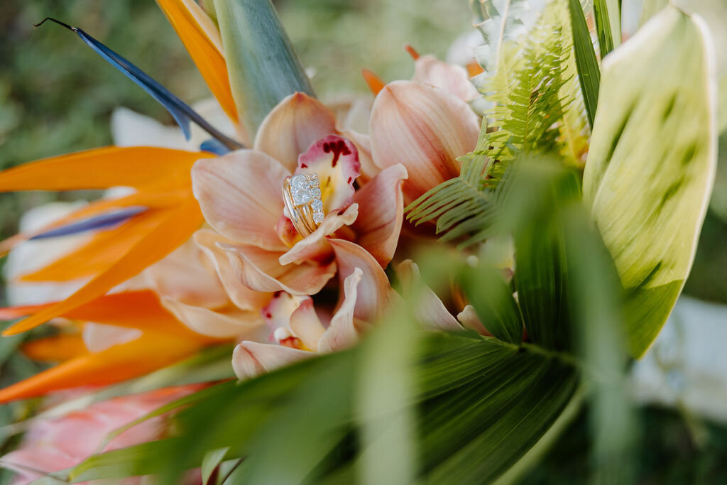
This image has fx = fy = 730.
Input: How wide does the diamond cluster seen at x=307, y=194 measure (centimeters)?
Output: 1.0
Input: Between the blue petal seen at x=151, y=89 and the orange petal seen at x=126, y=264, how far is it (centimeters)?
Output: 6.4
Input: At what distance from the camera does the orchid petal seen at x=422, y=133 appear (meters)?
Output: 0.238
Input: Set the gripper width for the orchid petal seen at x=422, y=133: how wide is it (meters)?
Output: 0.035
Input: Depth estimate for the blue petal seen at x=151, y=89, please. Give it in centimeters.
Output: 26.2
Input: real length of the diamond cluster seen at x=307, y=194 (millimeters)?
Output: 16
